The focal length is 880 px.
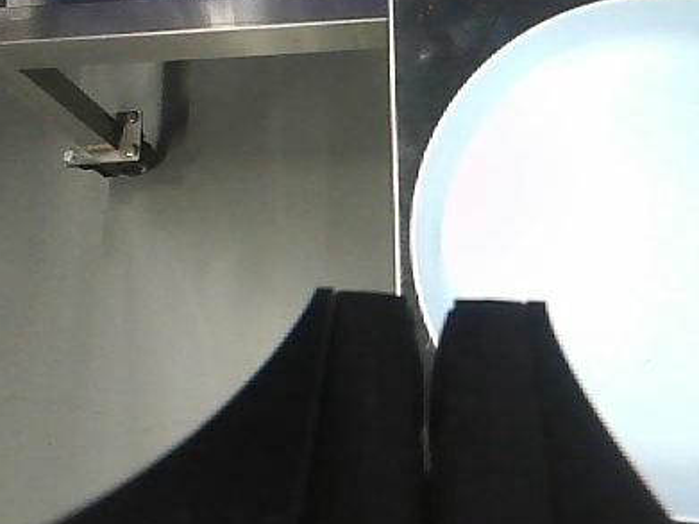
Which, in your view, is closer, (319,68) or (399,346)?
(399,346)

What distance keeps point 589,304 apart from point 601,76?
0.087 meters

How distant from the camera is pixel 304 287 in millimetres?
1172

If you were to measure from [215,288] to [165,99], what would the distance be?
0.292 meters

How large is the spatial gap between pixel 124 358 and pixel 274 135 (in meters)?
0.352

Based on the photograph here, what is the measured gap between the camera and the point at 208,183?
122.8 cm

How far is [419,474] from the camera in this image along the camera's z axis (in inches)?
3.49

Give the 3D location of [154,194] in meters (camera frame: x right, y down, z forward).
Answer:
(-0.267, -0.094, 1.234)

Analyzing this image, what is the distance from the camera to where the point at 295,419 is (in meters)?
0.090

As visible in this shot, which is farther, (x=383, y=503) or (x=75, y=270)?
(x=75, y=270)

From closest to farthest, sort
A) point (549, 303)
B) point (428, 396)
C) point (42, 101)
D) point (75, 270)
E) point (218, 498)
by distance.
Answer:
1. point (218, 498)
2. point (428, 396)
3. point (549, 303)
4. point (42, 101)
5. point (75, 270)

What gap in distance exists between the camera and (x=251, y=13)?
2.664 feet

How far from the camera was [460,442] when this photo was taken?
9.1cm

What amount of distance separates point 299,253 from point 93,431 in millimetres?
333

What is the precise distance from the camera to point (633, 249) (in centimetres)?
30.1

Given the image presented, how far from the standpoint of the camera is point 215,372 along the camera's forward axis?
3.800 ft

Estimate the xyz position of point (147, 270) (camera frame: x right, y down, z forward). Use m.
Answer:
(-0.268, 0.010, 1.207)

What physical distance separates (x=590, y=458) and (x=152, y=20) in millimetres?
803

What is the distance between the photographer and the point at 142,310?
119.4 cm

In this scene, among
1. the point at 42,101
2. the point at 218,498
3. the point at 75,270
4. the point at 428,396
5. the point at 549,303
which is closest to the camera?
the point at 218,498

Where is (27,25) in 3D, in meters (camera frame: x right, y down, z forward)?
(-0.301, -0.222, 0.837)

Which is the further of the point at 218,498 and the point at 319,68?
the point at 319,68

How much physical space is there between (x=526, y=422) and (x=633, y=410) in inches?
8.36
